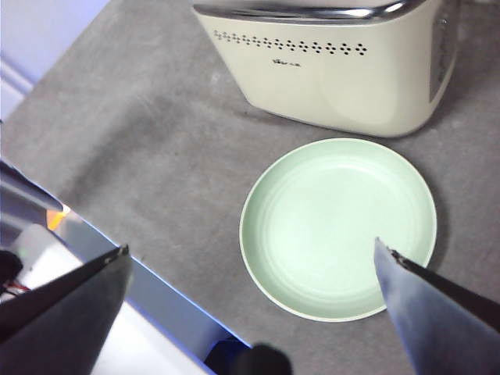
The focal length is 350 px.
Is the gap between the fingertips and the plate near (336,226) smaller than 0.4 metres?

Yep.

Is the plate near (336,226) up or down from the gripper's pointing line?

Down.

